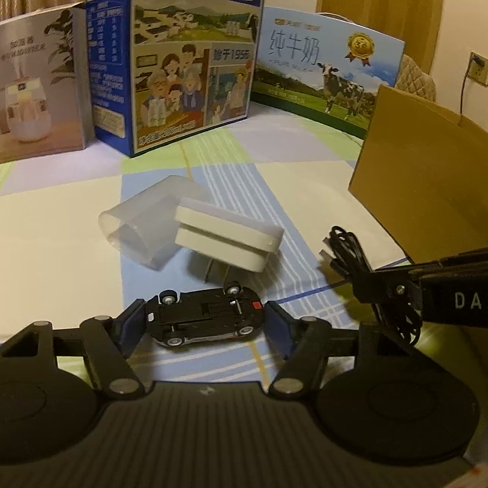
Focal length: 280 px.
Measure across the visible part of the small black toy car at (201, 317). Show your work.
Physical size ≈ 2.8 cm
Opposite edges: (198, 290), (205, 341)
Apparent size = √((205 - 198)² + (341 - 290)²) = 51 px
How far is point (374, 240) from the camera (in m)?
0.227
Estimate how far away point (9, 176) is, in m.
0.260
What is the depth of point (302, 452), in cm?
3.9
